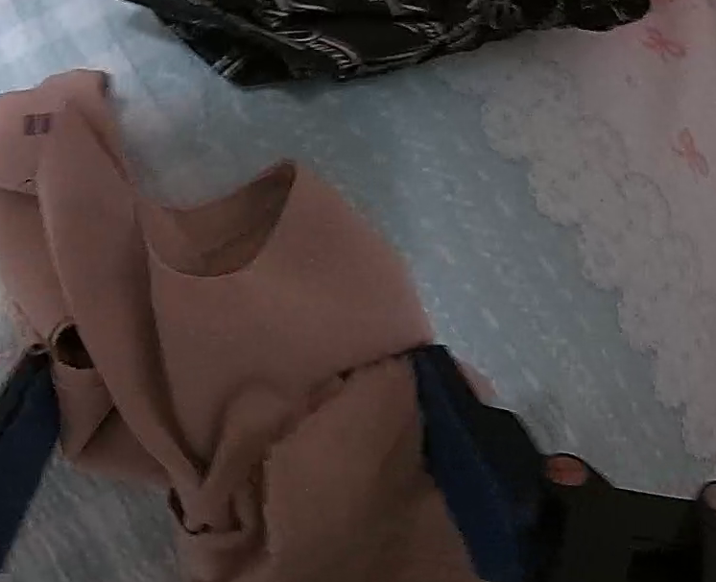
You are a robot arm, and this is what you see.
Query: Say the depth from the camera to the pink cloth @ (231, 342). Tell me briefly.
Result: 9.8 cm from the camera.
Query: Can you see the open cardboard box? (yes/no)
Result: No
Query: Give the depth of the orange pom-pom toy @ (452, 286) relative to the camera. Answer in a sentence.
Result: No orange pom-pom toy in view, so I can't say.
